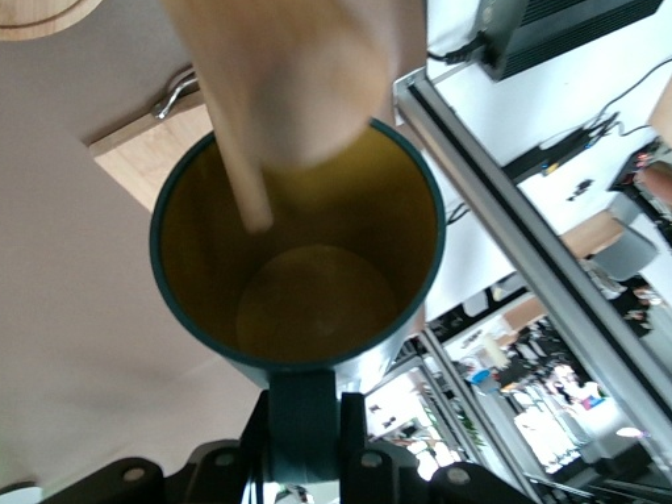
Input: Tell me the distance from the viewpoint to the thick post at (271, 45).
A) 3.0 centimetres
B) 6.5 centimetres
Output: B)
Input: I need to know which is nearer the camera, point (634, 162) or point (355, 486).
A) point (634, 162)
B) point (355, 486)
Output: B)
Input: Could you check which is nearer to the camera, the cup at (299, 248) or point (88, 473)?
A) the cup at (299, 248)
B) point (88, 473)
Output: A)
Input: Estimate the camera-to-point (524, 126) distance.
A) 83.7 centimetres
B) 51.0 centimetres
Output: A)
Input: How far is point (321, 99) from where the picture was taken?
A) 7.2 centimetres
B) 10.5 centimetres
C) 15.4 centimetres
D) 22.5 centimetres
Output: A)
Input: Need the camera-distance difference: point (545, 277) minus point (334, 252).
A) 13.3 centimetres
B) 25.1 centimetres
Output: B)
